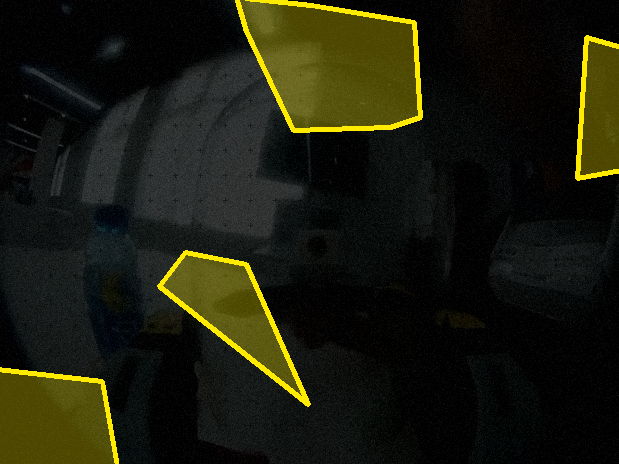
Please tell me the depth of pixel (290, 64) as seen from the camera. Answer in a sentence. From where the picture was taken, pixel (290, 64) is about 147 cm away.
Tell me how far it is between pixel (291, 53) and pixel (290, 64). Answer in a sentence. In the real scene, pixel (291, 53) and pixel (290, 64) are separated by 19 cm, point to point.
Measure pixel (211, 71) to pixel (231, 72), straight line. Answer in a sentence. Measured point to point, pixel (211, 71) and pixel (231, 72) are 34 cm apart.
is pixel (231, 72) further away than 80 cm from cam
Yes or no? yes
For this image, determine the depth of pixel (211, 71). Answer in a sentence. The distance between the lens and pixel (211, 71) is 158 cm.
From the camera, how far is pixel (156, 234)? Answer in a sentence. From where the picture was taken, pixel (156, 234) is about 147 cm away.
